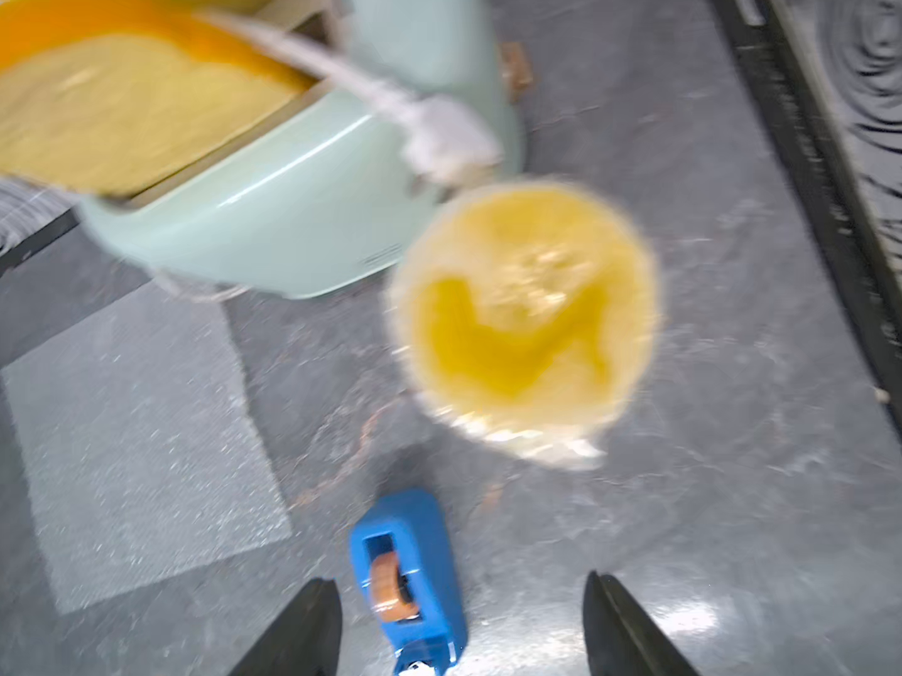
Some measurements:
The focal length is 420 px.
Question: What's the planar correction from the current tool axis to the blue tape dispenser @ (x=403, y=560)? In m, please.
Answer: Left 0.041 m, down 0.160 m

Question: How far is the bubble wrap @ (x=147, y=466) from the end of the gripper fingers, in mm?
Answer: ~446 mm

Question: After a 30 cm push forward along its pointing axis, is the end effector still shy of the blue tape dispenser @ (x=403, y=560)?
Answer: No

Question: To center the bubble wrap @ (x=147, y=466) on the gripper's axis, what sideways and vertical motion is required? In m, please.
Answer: Left 0.310 m, down 0.187 m

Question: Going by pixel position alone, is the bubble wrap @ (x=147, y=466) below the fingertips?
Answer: No

